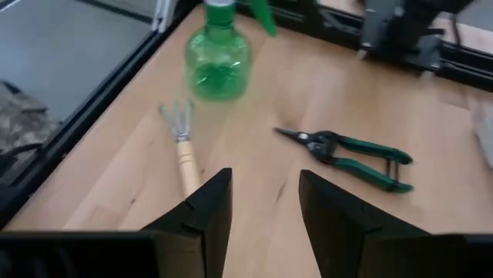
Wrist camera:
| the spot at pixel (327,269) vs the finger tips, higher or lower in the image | lower |
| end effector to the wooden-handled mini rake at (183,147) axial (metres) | 0.162 |
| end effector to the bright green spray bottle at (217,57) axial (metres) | 0.214 |
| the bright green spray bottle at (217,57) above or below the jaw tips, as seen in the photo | above |
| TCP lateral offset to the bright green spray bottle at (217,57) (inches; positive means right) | -1.7 |
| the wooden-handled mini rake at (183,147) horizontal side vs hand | left |
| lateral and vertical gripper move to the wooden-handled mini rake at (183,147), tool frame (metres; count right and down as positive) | -0.079, 0.052 |
